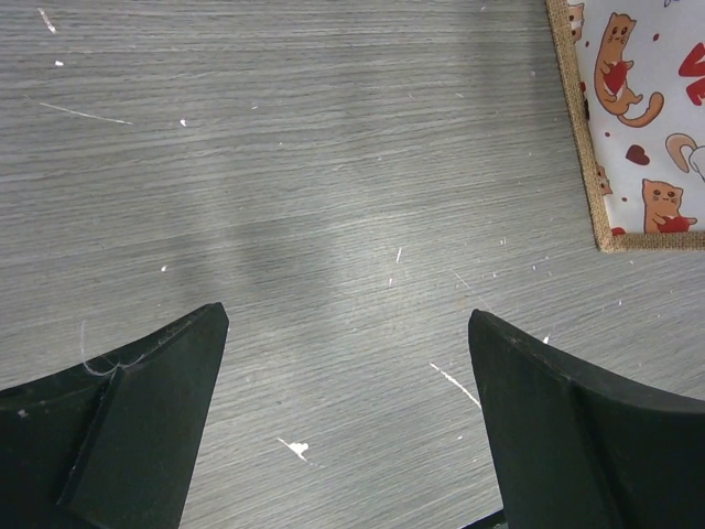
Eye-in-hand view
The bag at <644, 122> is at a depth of 10.0 inches.
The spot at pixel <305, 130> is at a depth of 9.1 inches.
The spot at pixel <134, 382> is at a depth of 3.4 inches.
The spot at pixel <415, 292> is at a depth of 10.5 inches.
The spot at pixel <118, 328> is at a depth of 8.2 inches.
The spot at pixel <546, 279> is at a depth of 12.0 inches.
